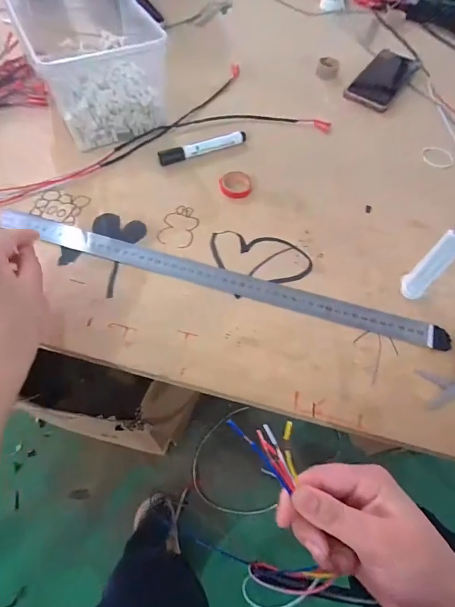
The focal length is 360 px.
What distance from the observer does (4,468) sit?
0.93 m

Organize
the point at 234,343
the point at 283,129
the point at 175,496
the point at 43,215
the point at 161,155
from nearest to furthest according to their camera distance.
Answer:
the point at 234,343 < the point at 43,215 < the point at 161,155 < the point at 283,129 < the point at 175,496

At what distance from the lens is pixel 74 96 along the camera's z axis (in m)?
0.46

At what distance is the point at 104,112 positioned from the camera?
465 mm

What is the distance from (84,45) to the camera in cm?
52.0

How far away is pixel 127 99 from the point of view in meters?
0.48

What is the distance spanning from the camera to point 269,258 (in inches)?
16.70

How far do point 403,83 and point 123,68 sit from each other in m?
0.47

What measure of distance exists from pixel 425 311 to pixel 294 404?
18.8cm

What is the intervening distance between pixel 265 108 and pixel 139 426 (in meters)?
0.55

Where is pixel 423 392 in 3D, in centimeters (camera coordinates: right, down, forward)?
(19.5, 8.9, 35.8)

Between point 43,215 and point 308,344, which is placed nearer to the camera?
point 308,344

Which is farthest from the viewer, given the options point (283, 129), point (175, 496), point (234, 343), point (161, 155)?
point (175, 496)

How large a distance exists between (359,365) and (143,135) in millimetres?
421

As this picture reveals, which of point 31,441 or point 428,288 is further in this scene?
point 31,441

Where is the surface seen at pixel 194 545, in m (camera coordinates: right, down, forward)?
(-0.081, 0.602, 0.896)

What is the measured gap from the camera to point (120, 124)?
488 millimetres

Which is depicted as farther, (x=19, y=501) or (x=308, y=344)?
(x=19, y=501)

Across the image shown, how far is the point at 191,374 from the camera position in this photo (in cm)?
35.4

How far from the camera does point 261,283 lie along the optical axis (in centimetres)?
40.5

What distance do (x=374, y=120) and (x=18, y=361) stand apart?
1.956 feet

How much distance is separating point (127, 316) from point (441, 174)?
47.7cm

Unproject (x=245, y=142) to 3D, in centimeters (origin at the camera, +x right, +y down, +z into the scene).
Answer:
(2.6, -23.1, 51.6)
